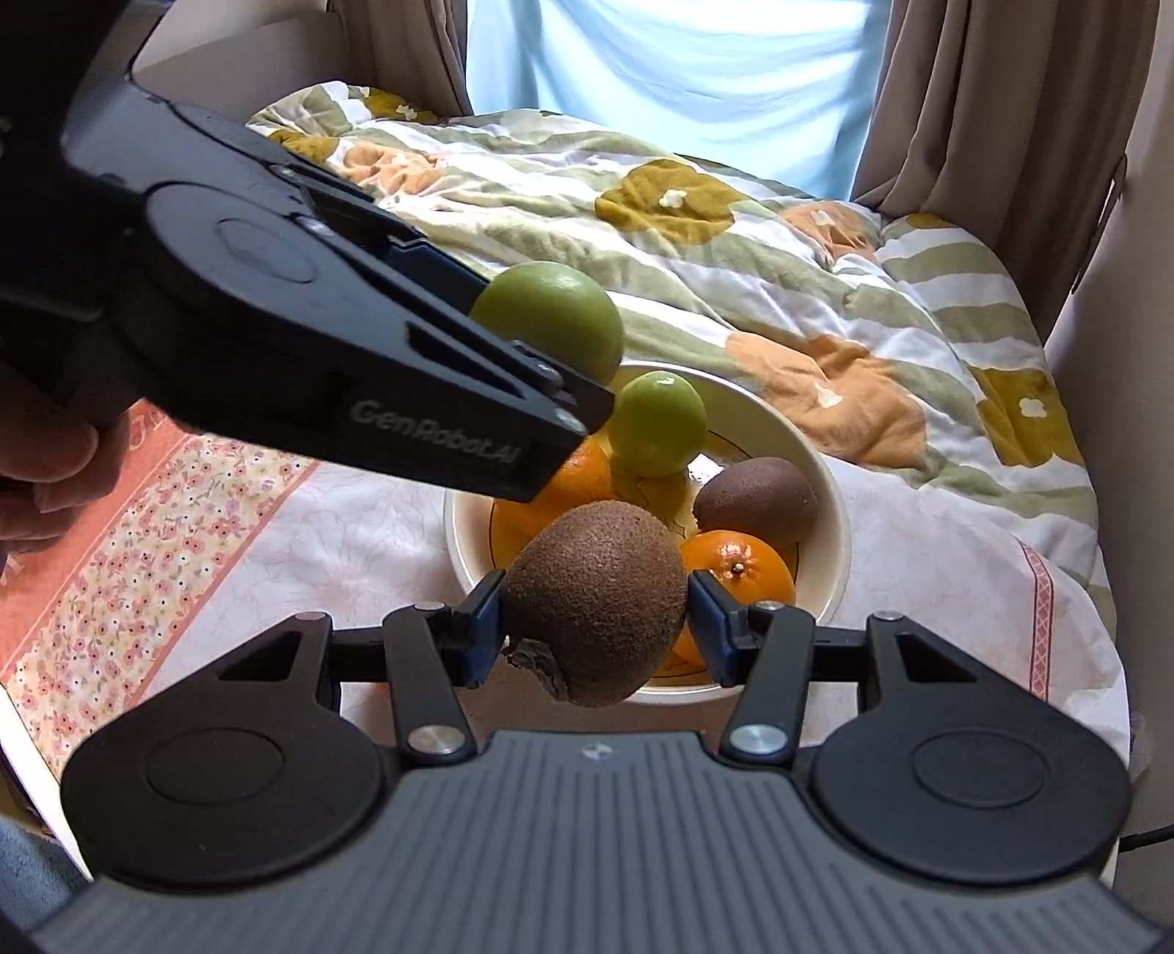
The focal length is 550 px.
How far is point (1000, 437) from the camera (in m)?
0.612
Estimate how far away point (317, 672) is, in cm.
6.8
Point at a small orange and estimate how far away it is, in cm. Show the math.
Location: (585, 478)
Opposite edges: (514, 527), (609, 461)
Size in the image = sqrt((609 - 514)**2 + (527 - 461)**2) = 116 px
Real size ~ 5.5 cm
Depth = focal length * real size / size in the image = 550 * 5.5 / 116 = 26.1 cm
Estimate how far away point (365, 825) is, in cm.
4.1
